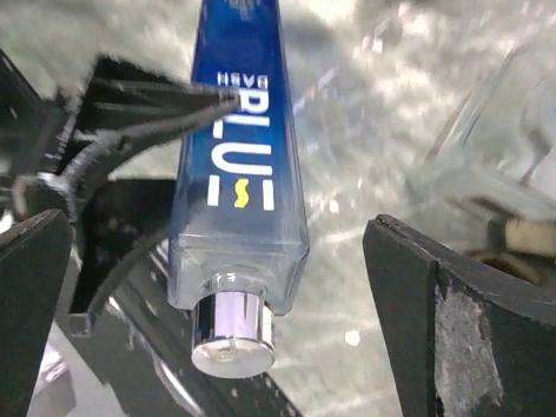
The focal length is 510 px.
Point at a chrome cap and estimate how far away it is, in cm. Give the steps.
Pixel: (232, 316)
Edges: (233, 292), (233, 377)
Size in pixels = 377 - 292 = 85 px
Physical size: about 3.6 cm
Distance = focal length * physical size / size in pixels = 510 * 3.6 / 85 = 21.6 cm
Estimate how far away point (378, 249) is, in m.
0.135
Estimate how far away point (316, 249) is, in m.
0.426
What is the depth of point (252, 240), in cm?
21.8
